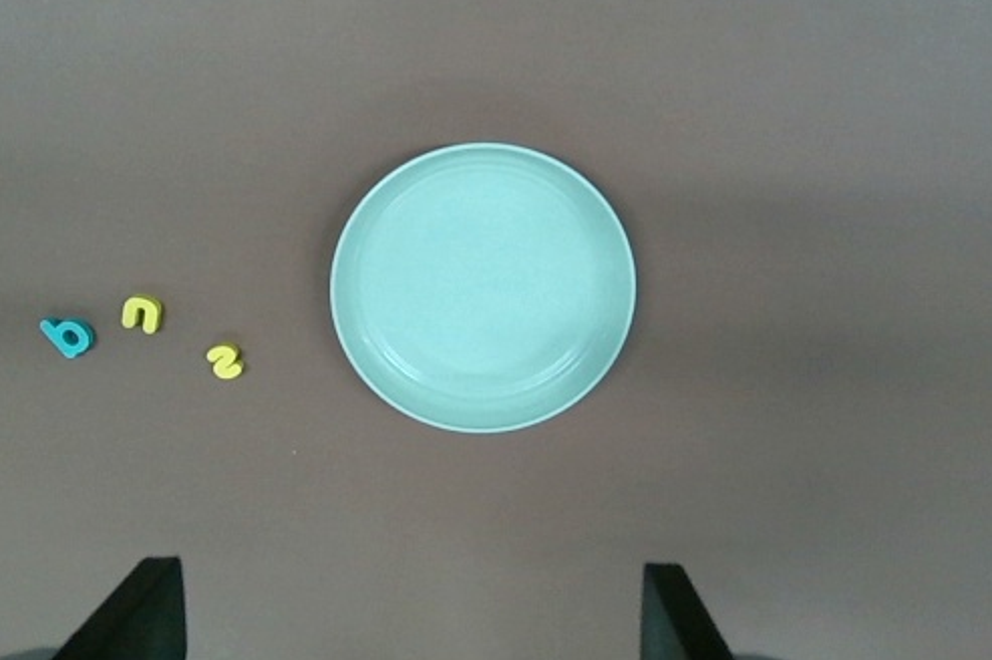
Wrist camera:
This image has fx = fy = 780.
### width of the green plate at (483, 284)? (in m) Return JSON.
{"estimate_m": 0.198}

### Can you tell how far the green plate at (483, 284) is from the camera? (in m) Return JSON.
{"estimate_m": 0.526}

